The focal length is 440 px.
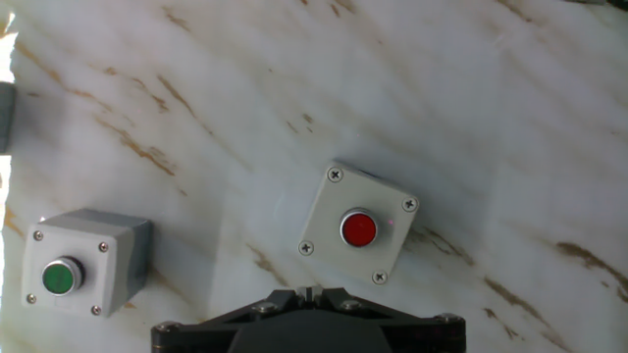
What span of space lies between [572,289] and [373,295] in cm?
18.5

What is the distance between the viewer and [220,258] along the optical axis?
0.422 metres

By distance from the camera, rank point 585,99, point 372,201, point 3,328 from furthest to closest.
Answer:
point 3,328 > point 585,99 > point 372,201

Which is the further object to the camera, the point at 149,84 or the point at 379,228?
the point at 149,84

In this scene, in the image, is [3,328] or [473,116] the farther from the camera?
[3,328]

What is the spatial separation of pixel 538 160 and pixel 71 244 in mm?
404

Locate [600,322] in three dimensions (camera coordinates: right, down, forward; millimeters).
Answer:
(266, 141, 417)

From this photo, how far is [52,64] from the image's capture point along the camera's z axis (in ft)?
1.346

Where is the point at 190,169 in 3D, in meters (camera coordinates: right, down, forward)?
(-0.118, -0.003, 0.416)

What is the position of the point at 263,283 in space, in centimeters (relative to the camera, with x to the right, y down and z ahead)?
(-5.1, 10.6, 42.3)

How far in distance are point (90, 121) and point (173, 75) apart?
0.089m

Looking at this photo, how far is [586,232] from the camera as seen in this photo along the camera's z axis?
41.0 centimetres

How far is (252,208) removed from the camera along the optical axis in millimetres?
417

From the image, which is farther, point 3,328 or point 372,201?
point 3,328

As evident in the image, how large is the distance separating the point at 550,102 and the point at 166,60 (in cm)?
35.0

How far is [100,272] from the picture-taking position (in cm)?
35.1

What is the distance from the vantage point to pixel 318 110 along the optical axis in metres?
0.407

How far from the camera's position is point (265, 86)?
40.7 cm

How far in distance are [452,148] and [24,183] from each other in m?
0.403

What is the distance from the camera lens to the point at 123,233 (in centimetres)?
36.7

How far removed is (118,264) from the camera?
35.7cm

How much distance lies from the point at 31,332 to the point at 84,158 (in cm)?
18.1

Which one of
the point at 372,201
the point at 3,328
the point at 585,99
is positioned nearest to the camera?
the point at 372,201
